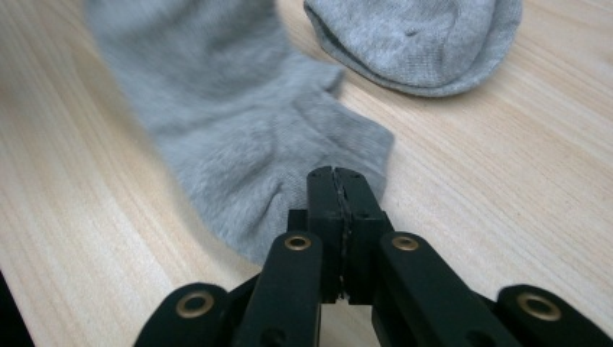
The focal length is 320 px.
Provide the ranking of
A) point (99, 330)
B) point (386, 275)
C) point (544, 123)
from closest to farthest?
point (386, 275), point (99, 330), point (544, 123)

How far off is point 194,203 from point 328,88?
6.9 centimetres

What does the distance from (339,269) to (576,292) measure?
8.3cm

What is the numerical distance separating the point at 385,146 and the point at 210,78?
0.075 meters

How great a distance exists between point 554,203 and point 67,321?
0.174 metres

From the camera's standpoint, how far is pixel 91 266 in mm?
111

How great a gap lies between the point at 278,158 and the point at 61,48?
141 millimetres

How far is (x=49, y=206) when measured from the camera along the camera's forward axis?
12.1 cm

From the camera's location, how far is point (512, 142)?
12.5 centimetres

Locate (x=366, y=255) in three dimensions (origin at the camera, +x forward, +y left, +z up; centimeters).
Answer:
(7.3, -1.4, -1.9)

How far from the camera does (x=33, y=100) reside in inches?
5.69

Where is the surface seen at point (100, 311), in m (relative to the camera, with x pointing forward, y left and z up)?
(0.104, 0.069, -0.046)

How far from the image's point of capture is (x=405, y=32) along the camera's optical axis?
0.140 m

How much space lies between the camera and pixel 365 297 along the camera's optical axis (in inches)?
2.95

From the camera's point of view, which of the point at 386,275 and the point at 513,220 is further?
the point at 513,220

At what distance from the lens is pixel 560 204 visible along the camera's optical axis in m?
0.113

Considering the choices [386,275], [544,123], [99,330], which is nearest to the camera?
[386,275]

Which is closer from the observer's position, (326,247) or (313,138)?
(326,247)

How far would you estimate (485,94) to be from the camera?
136mm

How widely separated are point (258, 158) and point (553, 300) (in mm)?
80

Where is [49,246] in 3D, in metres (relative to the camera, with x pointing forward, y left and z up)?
(0.114, 0.094, -0.027)

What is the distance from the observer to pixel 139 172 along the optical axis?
12.6 centimetres

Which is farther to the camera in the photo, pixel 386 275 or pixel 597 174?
pixel 597 174
